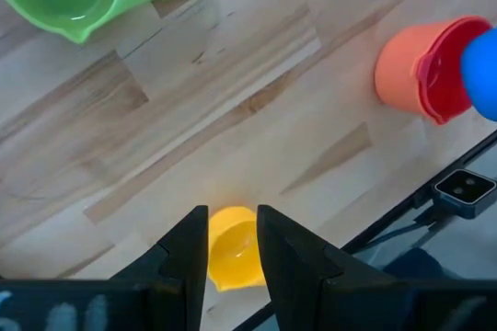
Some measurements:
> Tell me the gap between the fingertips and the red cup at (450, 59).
The gap is 256mm.
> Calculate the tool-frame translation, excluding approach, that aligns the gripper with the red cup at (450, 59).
Move the gripper 189mm right and 57mm up.
